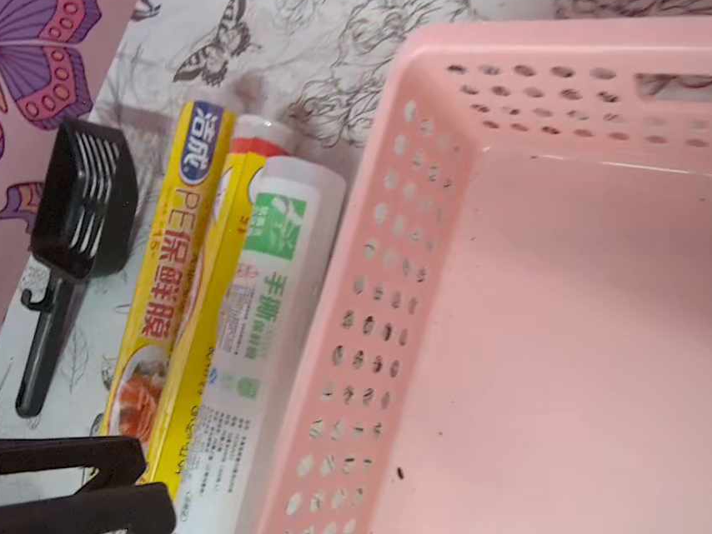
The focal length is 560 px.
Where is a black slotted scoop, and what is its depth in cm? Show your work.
Pixel: (81, 238)
Endpoints: (37, 414), (108, 128)
Size in pixels = sqrt((108 - 37)^2 + (414 - 128)^2) = 295 px
True size: about 21.6 cm
Distance from the camera = focal length * true size / size in pixels = 560 * 21.6 / 295 = 41.0 cm
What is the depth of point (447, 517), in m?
0.263
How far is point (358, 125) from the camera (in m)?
0.348
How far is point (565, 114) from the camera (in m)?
0.238
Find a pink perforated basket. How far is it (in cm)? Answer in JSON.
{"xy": [625, 366], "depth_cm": 23.9}
